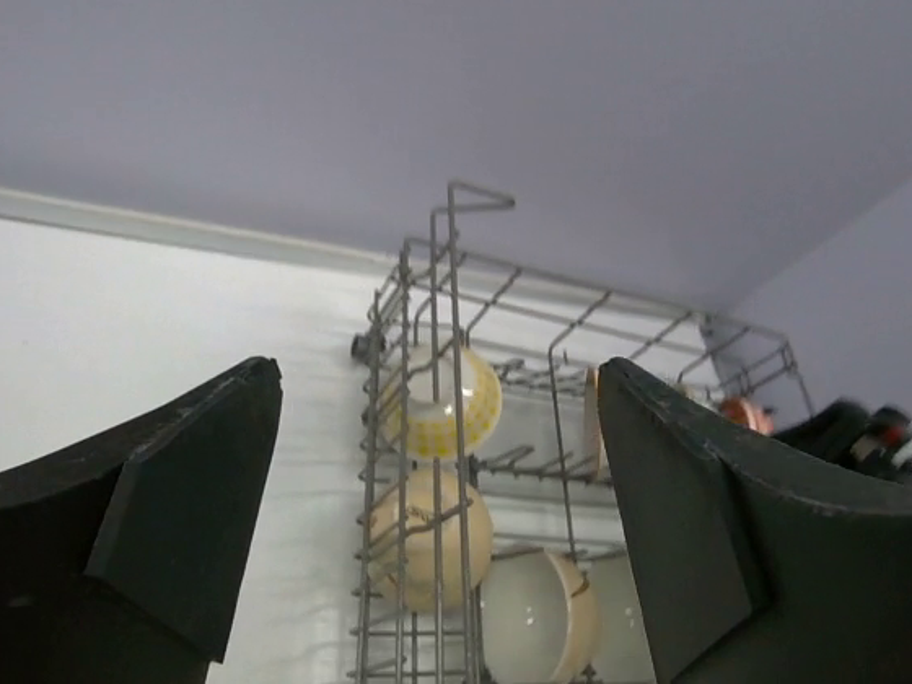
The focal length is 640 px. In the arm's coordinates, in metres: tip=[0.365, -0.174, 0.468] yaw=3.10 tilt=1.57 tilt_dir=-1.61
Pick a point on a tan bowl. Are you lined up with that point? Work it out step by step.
Tan bowl: at (419, 595)
Where the gripper would land if lowered straight down: (193, 675)
Error right in the picture ≈ 0.148 m
Error up in the picture ≈ 0.056 m
Picture right, in the arm's axes = (cos(yaw), sin(yaw)) = (cos(3.10), sin(3.10)) = (-0.999, 0.042)
Picture up, in the arm's axes = (-sin(yaw), cos(yaw)) = (-0.042, -0.999)
Move = error right × picture right + error up × picture up = 0.148 × (-0.999, 0.042) + 0.056 × (-0.042, -0.999) = (-0.150, -0.050) m
Target = tip + move = (0.365, -0.174) + (-0.150, -0.050) = (0.215, -0.224) m
Length of the move = √((-0.150)² + (-0.050)²) = 0.158 m
Lined up (within 0.02 m)? 0.158 ≥ 0.02, so no
